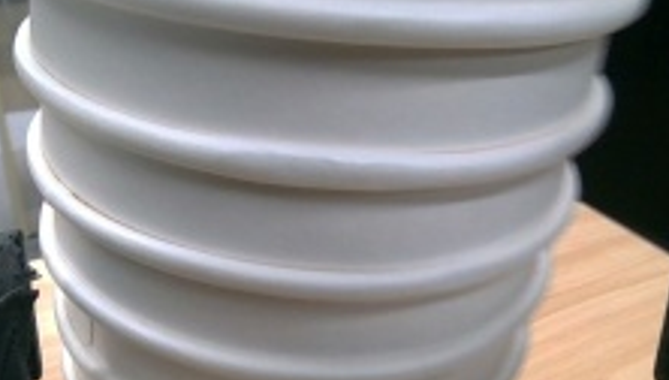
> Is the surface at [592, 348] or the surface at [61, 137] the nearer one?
the surface at [61, 137]
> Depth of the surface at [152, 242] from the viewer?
6.5 cm
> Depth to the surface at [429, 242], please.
6.6 cm
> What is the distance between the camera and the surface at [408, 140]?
6.0 cm
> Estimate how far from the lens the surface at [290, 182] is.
5.9 cm
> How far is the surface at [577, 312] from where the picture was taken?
42.1 cm
